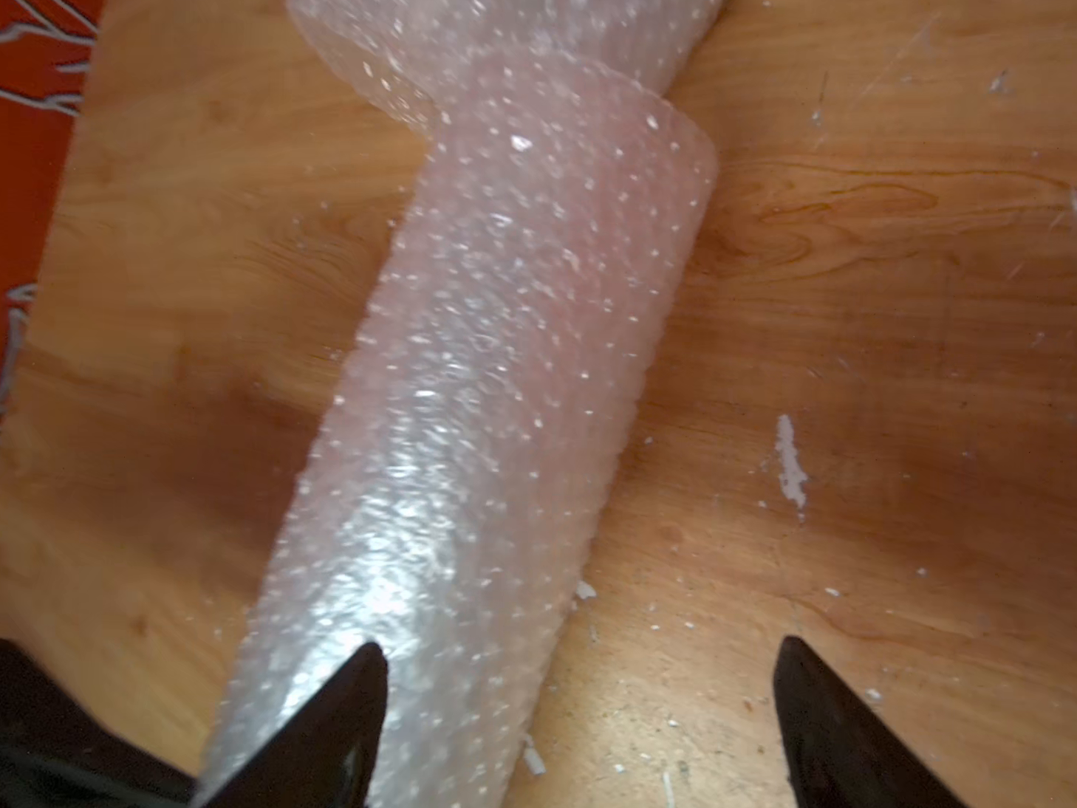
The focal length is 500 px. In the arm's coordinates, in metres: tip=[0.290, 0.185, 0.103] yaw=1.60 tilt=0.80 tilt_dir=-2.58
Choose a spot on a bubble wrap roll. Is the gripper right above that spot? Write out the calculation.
Bubble wrap roll: at (453, 482)
Going straight down, the gripper lands at: (705, 591)
Offset right in the picture ≈ -0.053 m
Offset up in the picture ≈ 0.034 m
Picture right, in the arm's axes = (cos(yaw), sin(yaw)) = (cos(1.60), sin(1.60)) = (-0.029, 1.000)
Picture up, in the arm's axes = (-sin(yaw), cos(yaw)) = (-1.000, -0.029)
Move = offset right · picture right + offset up · picture up = -0.053 · (-0.029, 1.000) + 0.034 · (-1.000, -0.029) = (-0.032, -0.054) m
Goal = tip + move = (0.290, 0.185) + (-0.032, -0.054) = (0.258, 0.131) m
Distance to move = √((-0.032)² + (-0.054)²) = 0.063 m
Lined up (within 0.02 m)? 0.063 ≥ 0.02, so no
